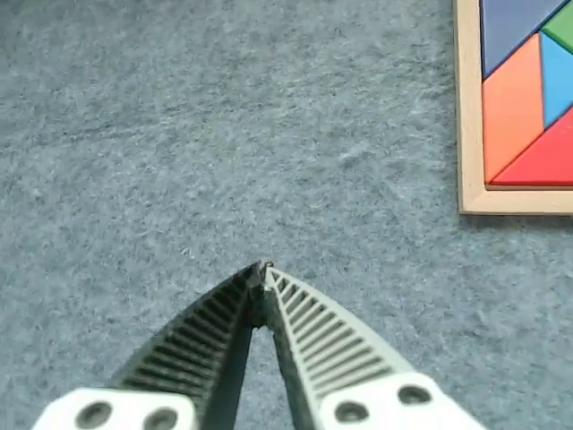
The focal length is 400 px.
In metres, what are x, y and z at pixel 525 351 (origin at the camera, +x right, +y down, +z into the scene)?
(0.103, 0.059, 0.175)

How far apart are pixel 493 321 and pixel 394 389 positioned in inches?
5.00

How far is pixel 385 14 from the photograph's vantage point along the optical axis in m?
0.213

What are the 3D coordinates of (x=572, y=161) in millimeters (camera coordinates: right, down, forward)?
(124, -23, 176)

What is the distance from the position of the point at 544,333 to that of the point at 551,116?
0.312 ft

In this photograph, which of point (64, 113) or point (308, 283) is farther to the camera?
point (64, 113)

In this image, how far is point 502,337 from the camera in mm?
178

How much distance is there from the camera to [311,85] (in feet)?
0.705

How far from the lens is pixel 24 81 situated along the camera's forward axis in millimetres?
253

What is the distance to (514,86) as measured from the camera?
18.6cm

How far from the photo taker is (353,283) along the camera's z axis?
195mm

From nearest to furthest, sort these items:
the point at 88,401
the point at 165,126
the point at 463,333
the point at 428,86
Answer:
the point at 88,401, the point at 463,333, the point at 428,86, the point at 165,126

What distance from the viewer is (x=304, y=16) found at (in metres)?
0.221

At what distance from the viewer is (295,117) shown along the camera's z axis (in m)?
0.214

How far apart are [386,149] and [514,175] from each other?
0.058 meters

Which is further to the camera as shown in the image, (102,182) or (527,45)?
(102,182)

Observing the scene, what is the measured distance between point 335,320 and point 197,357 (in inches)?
1.34

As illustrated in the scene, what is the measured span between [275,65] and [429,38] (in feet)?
0.263

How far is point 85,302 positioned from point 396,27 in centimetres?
22.1

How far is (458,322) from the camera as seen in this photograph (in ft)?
0.600

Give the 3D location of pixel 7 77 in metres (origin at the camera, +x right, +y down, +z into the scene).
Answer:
(-0.177, -0.087, 0.256)

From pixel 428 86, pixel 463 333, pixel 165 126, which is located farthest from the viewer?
pixel 165 126

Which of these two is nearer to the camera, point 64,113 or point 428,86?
point 428,86
